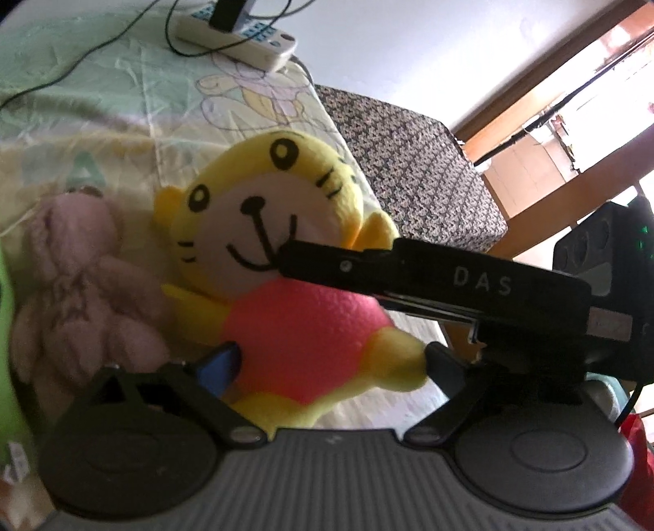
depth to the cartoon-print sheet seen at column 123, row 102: 19.6 cm
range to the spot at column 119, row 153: 17.9 cm
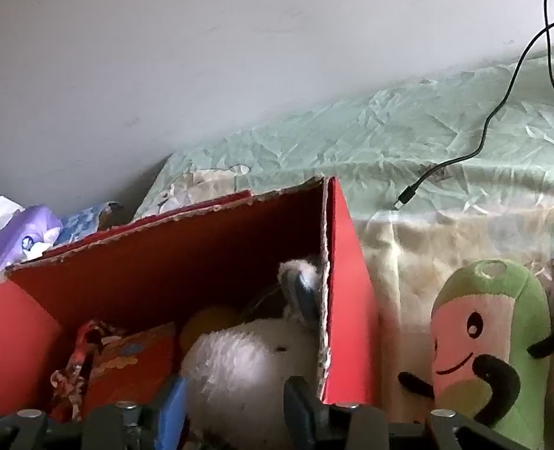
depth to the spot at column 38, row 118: 69.3 cm
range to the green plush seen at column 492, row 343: 19.3 cm
